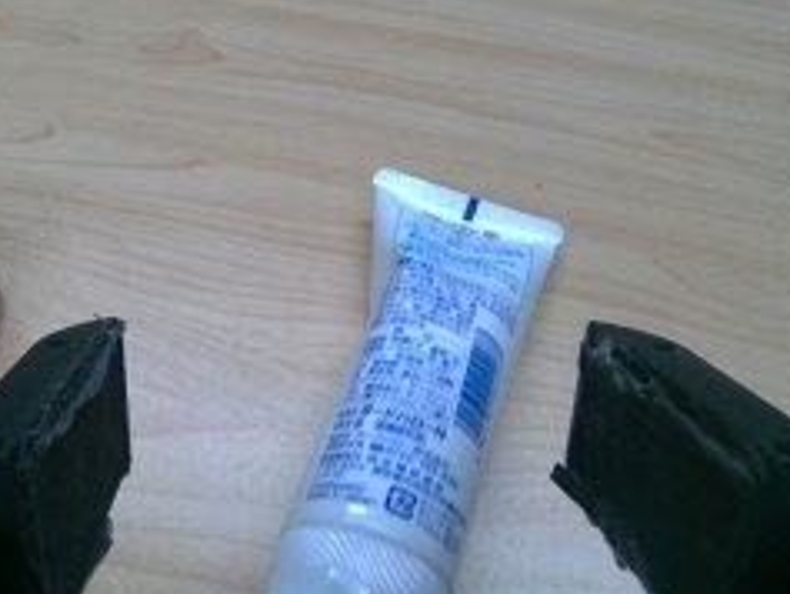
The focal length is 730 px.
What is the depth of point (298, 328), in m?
0.22
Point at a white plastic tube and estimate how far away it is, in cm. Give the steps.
Pixel: (411, 425)
Edges: (326, 428), (483, 475)
Apparent span = √((483 - 326)² + (475 - 428)²) = 164 px
True span ≈ 3.7 cm
Distance from the camera = focal length × true span / apparent span = 730 × 3.7 / 164 = 16.5 cm
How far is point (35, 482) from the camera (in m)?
0.07
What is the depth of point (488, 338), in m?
0.18
